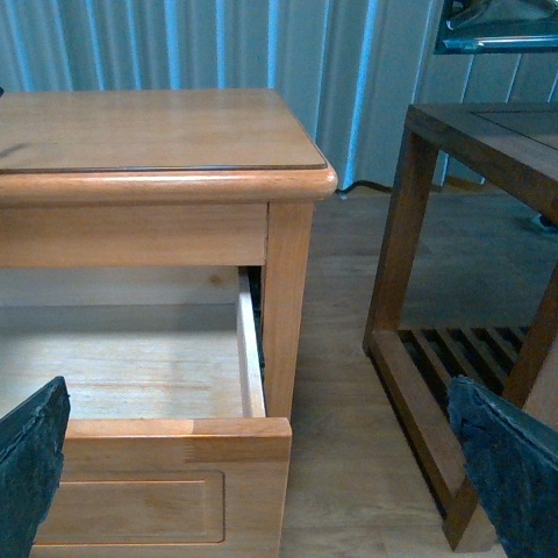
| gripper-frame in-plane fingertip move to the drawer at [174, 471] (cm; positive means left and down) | 3.1, 16.3 |
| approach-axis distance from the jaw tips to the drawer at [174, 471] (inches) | 4.2 |
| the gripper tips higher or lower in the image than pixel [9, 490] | higher |
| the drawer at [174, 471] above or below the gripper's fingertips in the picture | below |
